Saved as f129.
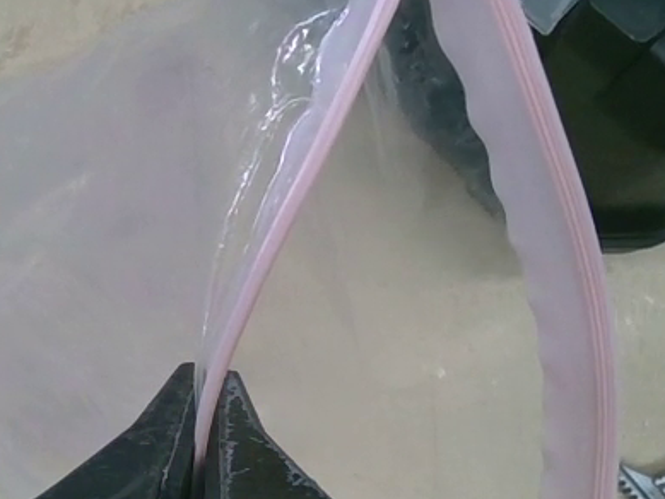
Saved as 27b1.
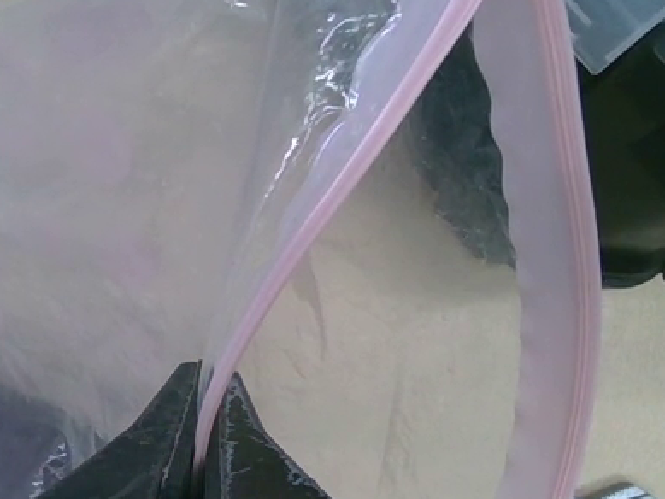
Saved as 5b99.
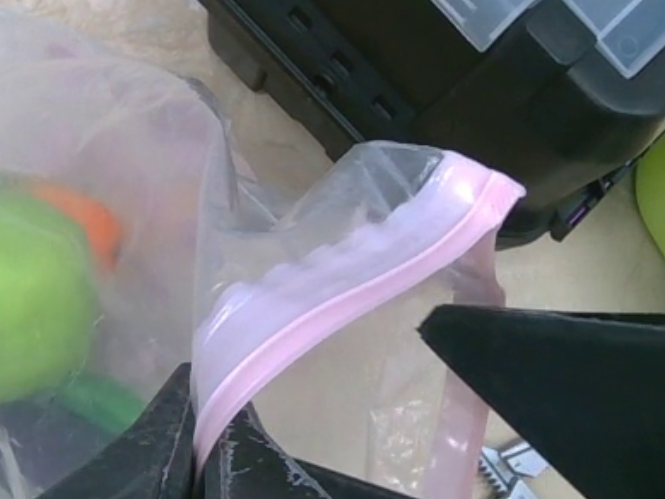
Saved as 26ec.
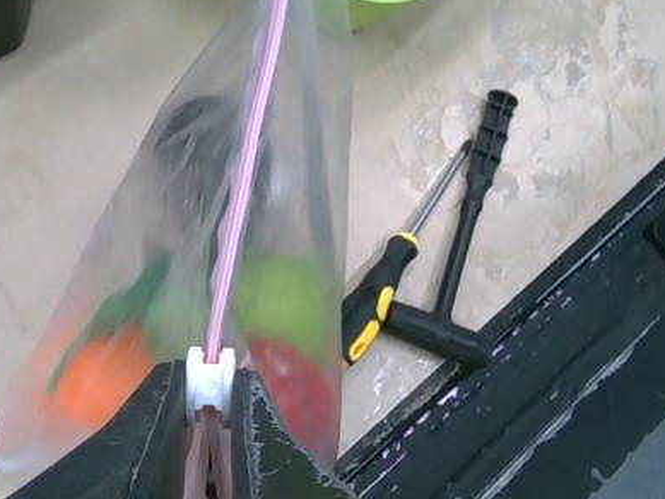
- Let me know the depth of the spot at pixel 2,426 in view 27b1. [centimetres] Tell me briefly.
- Estimated at 34.0 cm.
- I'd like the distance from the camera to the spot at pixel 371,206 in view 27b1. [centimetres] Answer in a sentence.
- It's 38.1 cm away.
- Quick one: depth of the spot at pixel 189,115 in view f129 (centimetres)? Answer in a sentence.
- The depth is 37.9 cm.
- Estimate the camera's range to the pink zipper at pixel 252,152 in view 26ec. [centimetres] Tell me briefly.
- Somewhere near 15.8 cm.
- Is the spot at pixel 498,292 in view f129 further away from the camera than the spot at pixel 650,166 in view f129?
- Yes.
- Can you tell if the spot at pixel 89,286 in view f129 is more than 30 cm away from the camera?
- Yes.
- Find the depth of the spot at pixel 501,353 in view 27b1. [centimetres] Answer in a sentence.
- Its depth is about 38.1 cm.
